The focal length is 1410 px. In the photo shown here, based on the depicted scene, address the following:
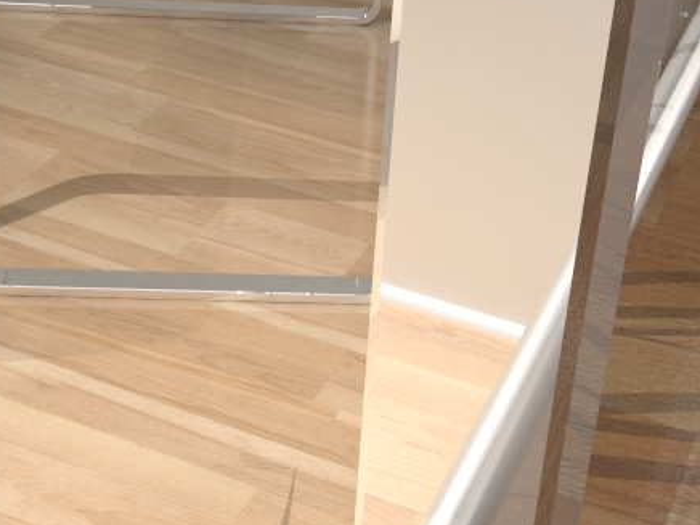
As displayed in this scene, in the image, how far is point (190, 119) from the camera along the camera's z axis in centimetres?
142

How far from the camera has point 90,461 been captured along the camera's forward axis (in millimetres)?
1032

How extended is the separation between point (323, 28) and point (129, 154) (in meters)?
0.34

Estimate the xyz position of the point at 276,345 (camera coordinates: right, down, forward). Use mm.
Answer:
(-57, 64, 1143)

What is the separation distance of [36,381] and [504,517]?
3.04 feet

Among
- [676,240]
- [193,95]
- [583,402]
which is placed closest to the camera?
[583,402]

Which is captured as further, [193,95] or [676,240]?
[193,95]

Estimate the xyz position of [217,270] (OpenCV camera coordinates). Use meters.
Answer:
(-0.11, 0.01, 1.22)

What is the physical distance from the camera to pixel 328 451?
3.45 feet

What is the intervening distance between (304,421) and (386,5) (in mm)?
728

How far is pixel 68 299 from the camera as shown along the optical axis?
1178 mm

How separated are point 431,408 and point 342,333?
3.14 ft

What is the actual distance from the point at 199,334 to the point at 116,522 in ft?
0.66

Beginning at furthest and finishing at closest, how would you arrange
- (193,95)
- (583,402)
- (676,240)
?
(193,95) → (676,240) → (583,402)

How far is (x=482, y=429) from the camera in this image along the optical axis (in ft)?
0.66

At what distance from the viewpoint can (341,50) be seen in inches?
61.5

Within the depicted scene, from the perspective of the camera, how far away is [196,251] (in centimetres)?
124

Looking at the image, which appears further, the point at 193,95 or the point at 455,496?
the point at 193,95

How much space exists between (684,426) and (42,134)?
3.50 feet

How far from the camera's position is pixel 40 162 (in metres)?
1.34

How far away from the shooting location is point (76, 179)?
132 centimetres

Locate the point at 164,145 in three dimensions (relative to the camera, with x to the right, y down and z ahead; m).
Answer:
(-0.18, -0.12, 1.38)
